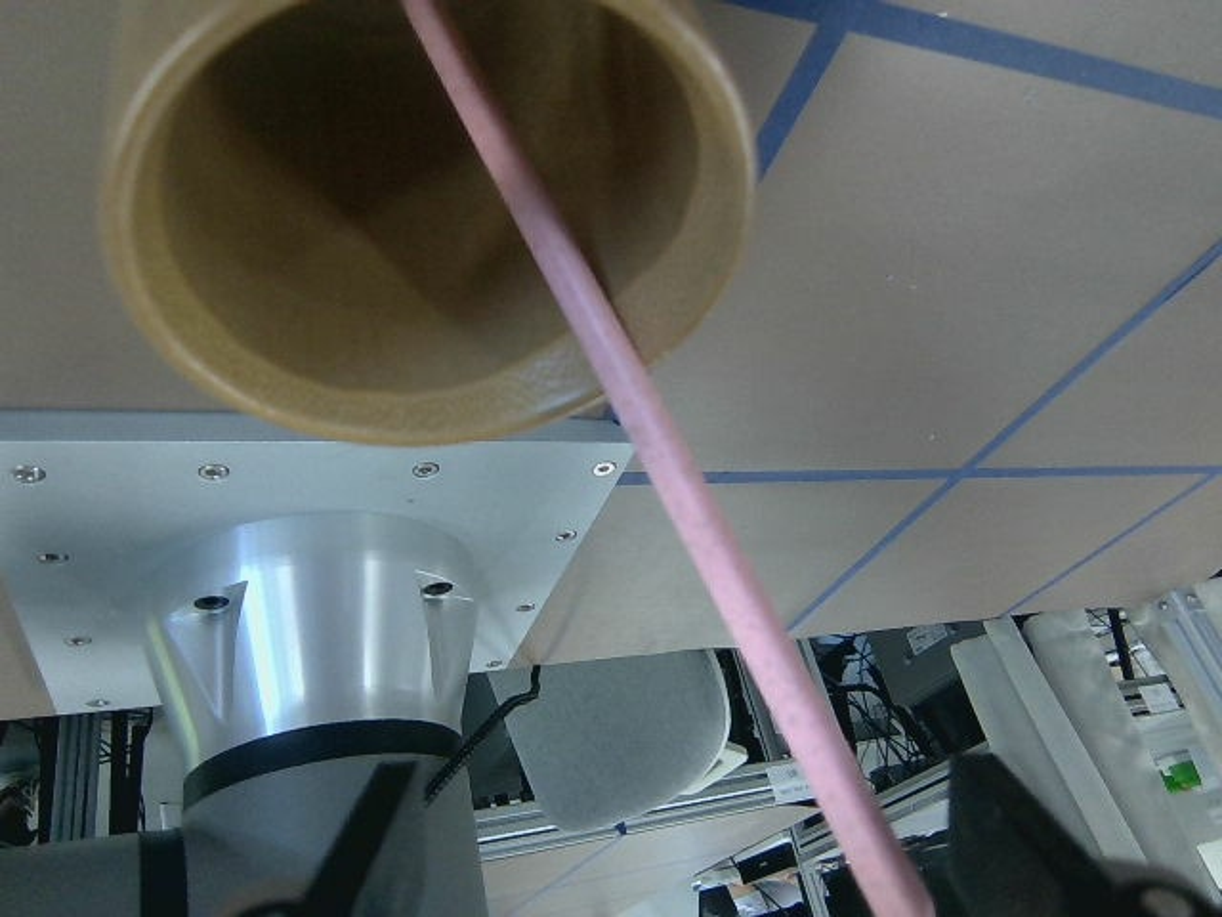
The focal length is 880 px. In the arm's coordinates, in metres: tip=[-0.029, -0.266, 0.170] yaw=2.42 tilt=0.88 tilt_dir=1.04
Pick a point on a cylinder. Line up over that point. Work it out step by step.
Cylinder: at (316, 249)
Spot straight below the gripper: (518, 179)
Offset right in the image ≈ -0.045 m
Offset up in the image ≈ 0.062 m (as if seen from straight overhead; perspective puts the point's pixel below the landing spot)
Image right, in the arm's axes = (cos(yaw), sin(yaw)) = (cos(2.42), sin(2.42)) = (-0.751, 0.661)
Image up, in the arm's axes = (-sin(yaw), cos(yaw)) = (-0.661, -0.751)
Move = offset right * image right + offset up * image up = -0.045 * (-0.751, 0.661) + 0.062 * (-0.661, -0.751) = (-0.007, -0.076) m
Target = tip + move = (-0.029, -0.266) + (-0.007, -0.076) = (-0.036, -0.342) m
Length of the move = sqrt((-0.007)^2 + (-0.076)^2) = 0.076 m
Lined up already (within 0.02 m)? 0.076 >= 0.02, so no
